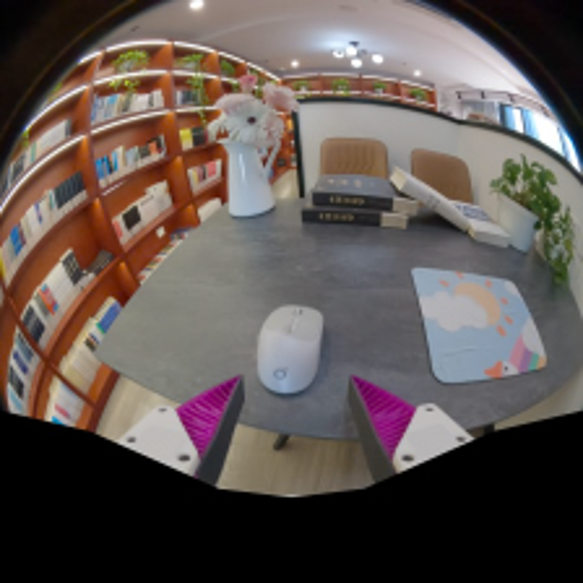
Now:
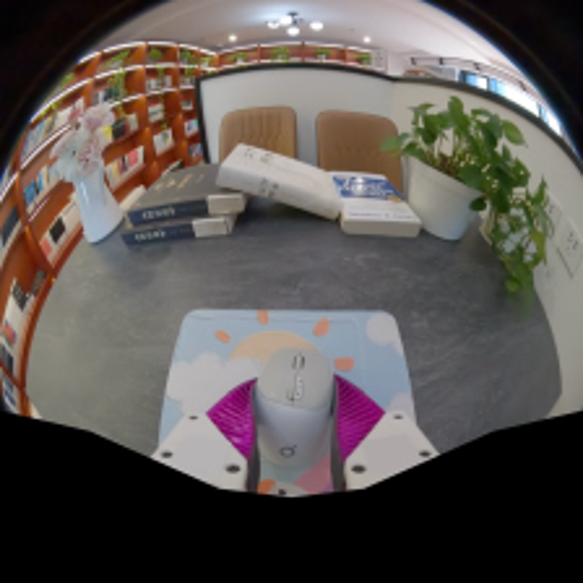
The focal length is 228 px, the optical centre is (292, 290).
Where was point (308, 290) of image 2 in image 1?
[473, 265]
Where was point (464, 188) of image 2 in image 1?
[531, 214]
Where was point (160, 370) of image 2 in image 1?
[409, 303]
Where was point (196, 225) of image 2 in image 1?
[384, 216]
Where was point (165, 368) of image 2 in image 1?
[412, 301]
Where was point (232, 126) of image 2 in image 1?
[331, 152]
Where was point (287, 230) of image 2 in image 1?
[442, 232]
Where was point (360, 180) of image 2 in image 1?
[468, 207]
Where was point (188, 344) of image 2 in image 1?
[424, 286]
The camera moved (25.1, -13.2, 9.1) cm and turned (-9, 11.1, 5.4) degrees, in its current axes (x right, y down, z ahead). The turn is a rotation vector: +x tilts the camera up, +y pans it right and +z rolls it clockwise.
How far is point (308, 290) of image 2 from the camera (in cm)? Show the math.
In image 1: (473, 265)
Lens distortion: too large to triangulate
Estimated depth: about 28.4 cm
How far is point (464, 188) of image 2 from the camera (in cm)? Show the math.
In image 1: (531, 214)
Lens distortion: too large to triangulate
Estimated depth: about 25.1 cm
